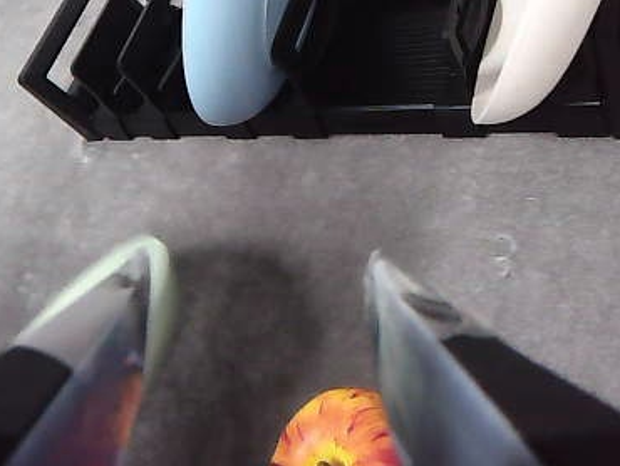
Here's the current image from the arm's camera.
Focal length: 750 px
In the plane perpendicular to the gripper's axis, the tool must move to align with the apple by 28 millimeters to the right and 140 millimeters down.
Measured along the approach axis, the fingertips are short of the apple by 107 millimeters.
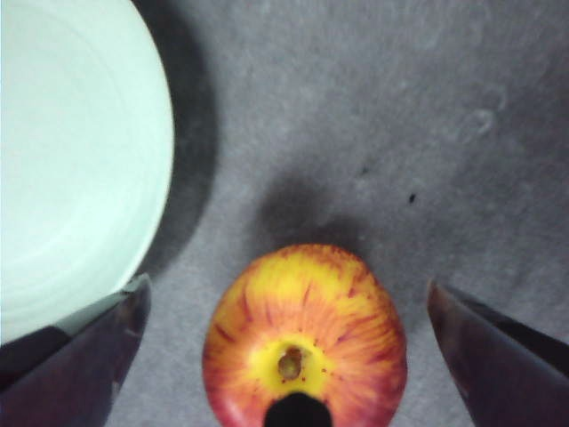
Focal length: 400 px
In the plane perpendicular to the gripper's axis, the tool must move to align with the apple by 5 millimeters to the right and 2 millimeters down.
Measured along the approach axis, the fingertips are short of the pale green plate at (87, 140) by 71 millimeters.
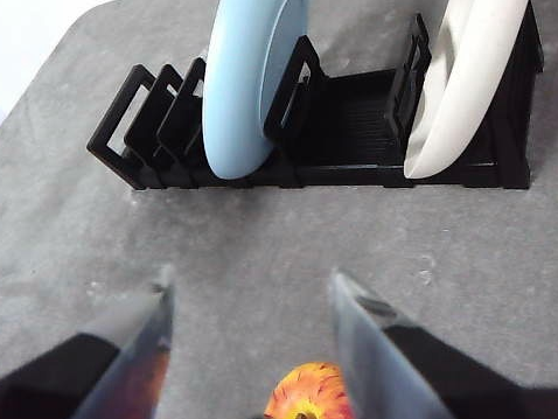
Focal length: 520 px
In the plane perpendicular to the gripper's axis, the tool must move to align with the blue plate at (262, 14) by 6 millimeters to the right and 50 millimeters up.
Measured along the approach axis, the fingertips are short of the blue plate by 248 millimeters.
